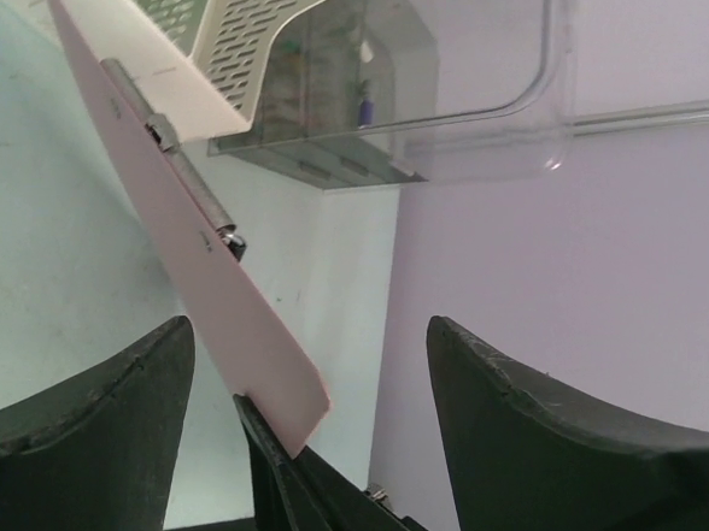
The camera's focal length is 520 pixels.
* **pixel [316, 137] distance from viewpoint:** 47.1 cm
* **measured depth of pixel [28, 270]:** 33.9 cm
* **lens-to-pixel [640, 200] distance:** 91.1 cm
